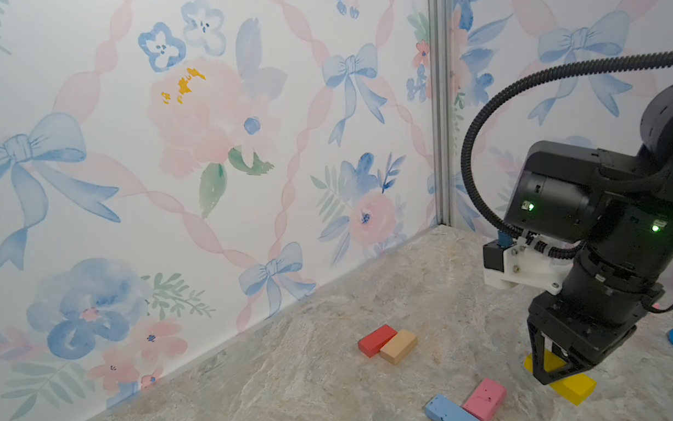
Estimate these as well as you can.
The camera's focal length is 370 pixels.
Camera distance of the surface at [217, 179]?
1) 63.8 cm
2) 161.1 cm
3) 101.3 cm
1

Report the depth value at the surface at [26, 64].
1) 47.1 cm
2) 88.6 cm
1

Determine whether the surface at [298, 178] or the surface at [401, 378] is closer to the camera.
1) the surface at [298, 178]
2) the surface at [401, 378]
2

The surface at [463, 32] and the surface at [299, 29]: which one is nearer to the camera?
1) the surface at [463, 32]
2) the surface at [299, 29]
2

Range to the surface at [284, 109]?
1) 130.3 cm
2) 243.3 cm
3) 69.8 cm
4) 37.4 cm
3

